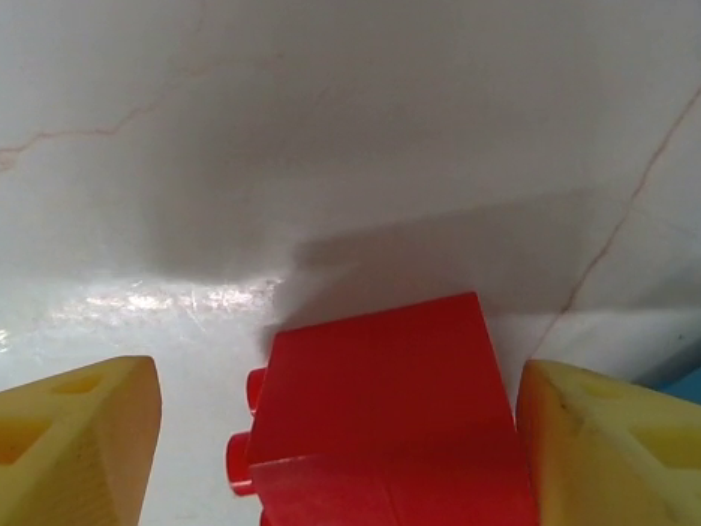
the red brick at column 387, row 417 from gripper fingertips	1.0 centimeters
